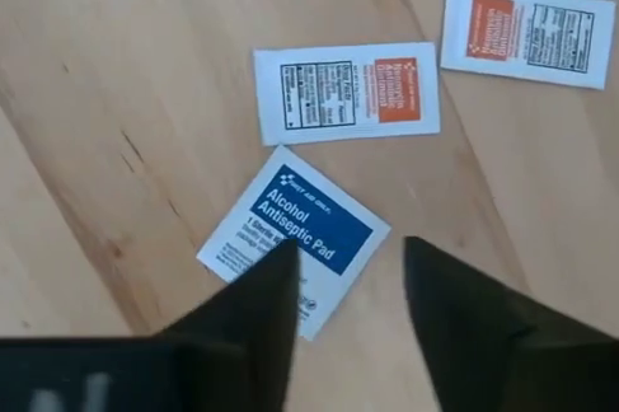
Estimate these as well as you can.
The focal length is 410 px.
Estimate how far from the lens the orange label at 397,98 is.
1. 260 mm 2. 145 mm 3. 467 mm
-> 2.
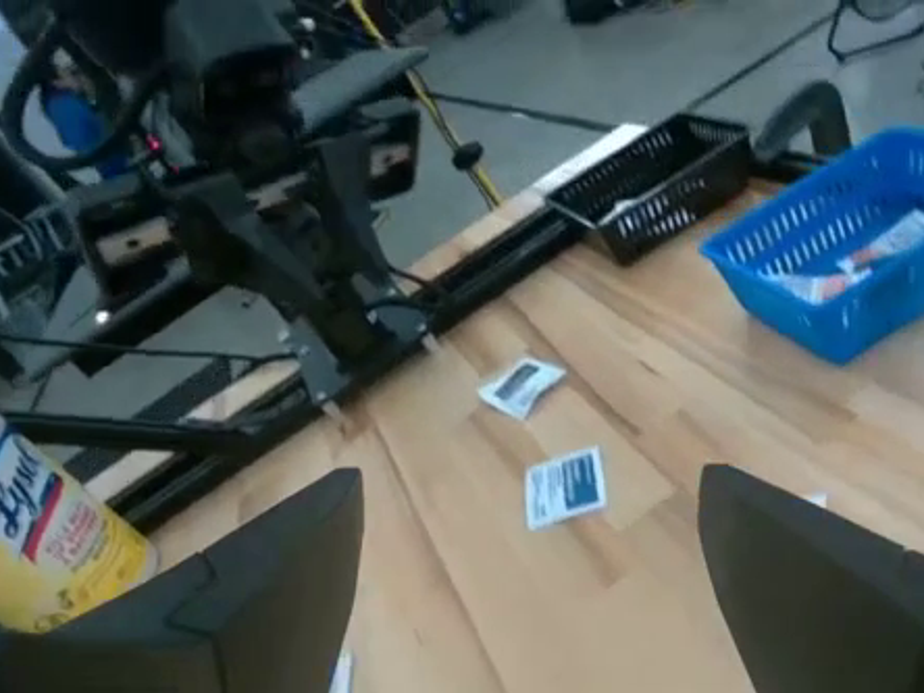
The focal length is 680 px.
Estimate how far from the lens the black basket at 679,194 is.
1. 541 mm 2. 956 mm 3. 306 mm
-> 1.
